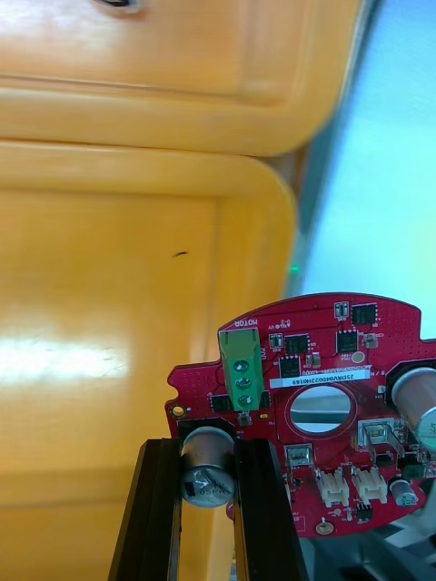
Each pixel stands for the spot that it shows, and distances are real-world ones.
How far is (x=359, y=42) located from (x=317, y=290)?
0.424ft

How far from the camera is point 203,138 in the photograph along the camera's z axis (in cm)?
11.6

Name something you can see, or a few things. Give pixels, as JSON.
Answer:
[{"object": "circuit board", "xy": [318, 418]}]

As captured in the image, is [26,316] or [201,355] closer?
[26,316]

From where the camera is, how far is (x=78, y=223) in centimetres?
18.9

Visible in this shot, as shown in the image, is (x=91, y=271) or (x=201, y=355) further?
(x=201, y=355)

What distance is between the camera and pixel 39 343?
218 millimetres

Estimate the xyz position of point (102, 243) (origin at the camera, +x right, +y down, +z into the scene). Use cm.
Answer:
(-5.9, -2.1, 19.5)

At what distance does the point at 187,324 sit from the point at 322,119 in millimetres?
143

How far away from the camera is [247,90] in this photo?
0.168m

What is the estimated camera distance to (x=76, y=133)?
4.36 inches

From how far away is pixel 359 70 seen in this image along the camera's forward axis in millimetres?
169

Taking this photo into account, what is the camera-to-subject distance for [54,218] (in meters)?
0.186

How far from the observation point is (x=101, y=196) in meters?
0.184

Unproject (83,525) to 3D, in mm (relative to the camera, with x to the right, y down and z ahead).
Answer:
(-102, 197, 285)

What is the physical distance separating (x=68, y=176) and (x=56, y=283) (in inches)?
3.96

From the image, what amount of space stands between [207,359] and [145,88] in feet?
0.531

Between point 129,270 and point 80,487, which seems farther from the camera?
point 80,487
